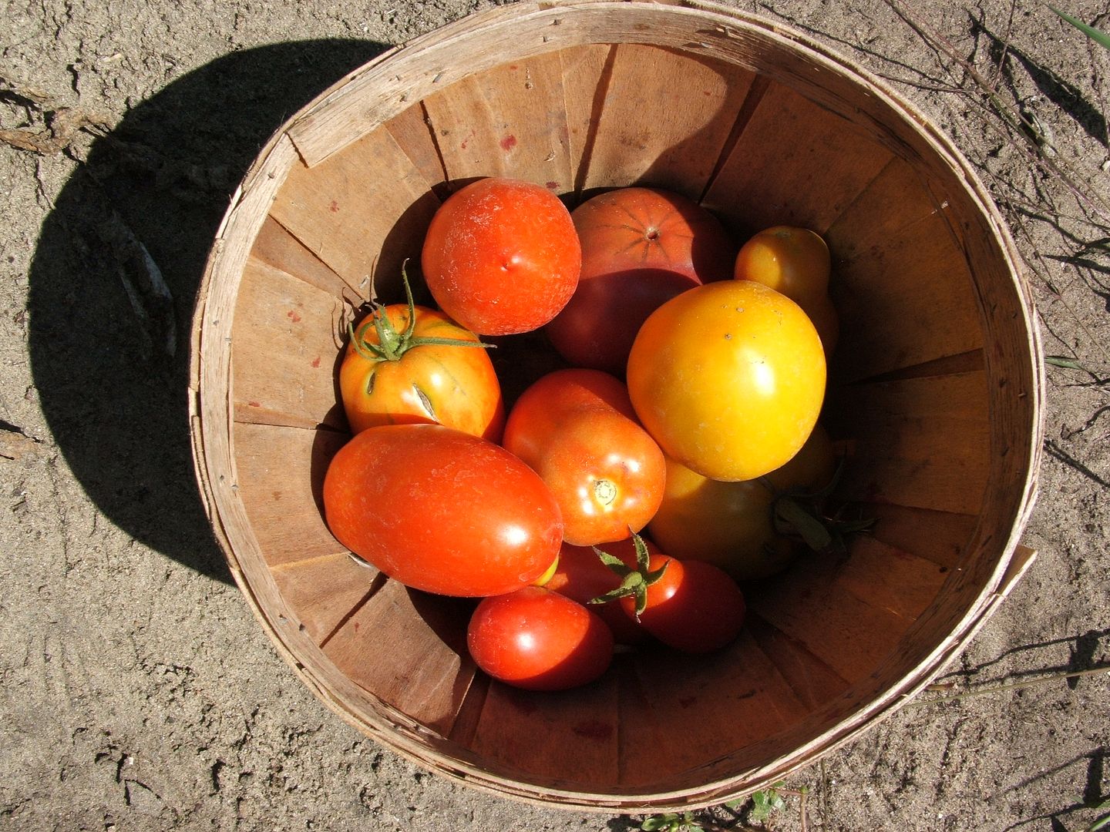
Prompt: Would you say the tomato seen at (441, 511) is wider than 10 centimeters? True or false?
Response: False

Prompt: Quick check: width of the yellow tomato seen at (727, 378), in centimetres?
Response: A grasp on the yellow tomato seen at (727, 378) requires a jaw opening of about 7.8 centimeters.

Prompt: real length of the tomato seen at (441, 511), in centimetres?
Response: From one end to the other, the tomato seen at (441, 511) is roughly 9.5 centimeters.

